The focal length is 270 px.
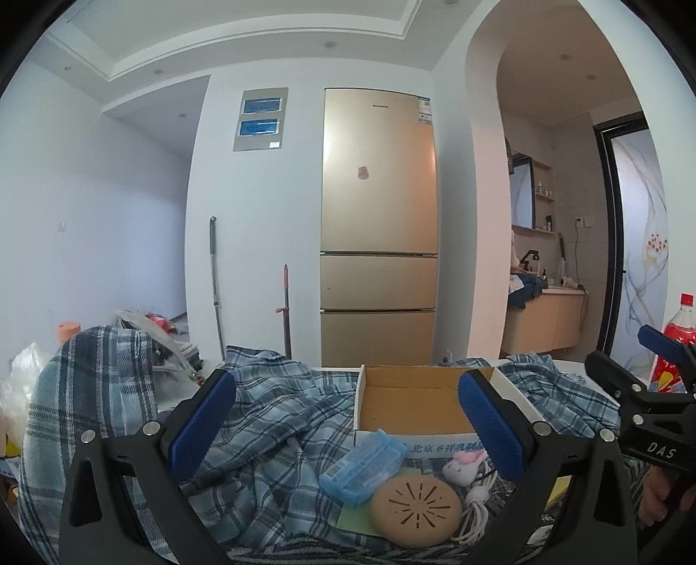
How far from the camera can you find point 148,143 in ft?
7.030

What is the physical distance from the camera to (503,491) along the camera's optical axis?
0.183 meters

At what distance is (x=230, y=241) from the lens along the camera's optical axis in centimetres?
156.3

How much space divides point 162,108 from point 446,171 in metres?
2.659

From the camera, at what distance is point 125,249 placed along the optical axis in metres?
2.119

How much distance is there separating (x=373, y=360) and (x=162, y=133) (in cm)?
333.3

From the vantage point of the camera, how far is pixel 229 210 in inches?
60.36

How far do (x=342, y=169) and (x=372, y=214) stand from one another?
0.237 m

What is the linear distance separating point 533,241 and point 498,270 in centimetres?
83.6

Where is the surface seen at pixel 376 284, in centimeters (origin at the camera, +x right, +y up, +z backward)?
(12.3, 4.1, -115.3)

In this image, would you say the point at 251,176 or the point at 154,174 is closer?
the point at 251,176

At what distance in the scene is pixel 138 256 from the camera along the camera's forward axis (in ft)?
7.708

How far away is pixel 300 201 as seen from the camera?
1567 mm

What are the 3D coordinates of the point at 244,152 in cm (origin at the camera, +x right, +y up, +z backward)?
(-67.5, 92.1, -148.3)

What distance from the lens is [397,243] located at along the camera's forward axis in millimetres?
1136

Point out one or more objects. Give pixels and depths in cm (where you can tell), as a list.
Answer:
- stepped white ceiling (244,39)
- gold three-door refrigerator (378,226): 111.9 cm
- grey wall panel (260,119): 145.2 cm

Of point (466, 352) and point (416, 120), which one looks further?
point (466, 352)

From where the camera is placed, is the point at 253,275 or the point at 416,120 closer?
the point at 416,120
